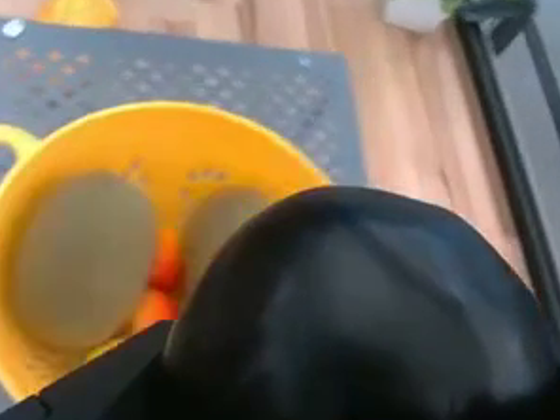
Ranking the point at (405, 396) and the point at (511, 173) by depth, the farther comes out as the point at (511, 173).
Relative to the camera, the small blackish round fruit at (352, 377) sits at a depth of 74 mm.
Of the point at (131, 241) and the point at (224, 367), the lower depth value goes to the point at (224, 367).
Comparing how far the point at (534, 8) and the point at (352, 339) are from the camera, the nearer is the point at (352, 339).
